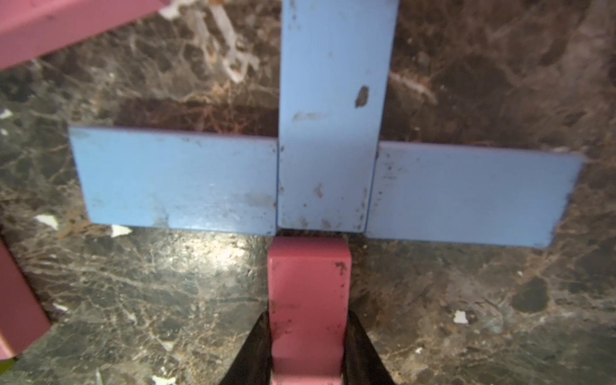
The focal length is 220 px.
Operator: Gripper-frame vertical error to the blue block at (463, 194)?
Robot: 5.9 centimeters up
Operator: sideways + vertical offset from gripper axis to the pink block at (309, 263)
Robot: 0.1 centimeters right, 3.8 centimeters up
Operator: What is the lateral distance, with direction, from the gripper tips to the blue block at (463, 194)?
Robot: 4.8 centimeters right
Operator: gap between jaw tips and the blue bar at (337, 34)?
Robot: 9.8 centimeters
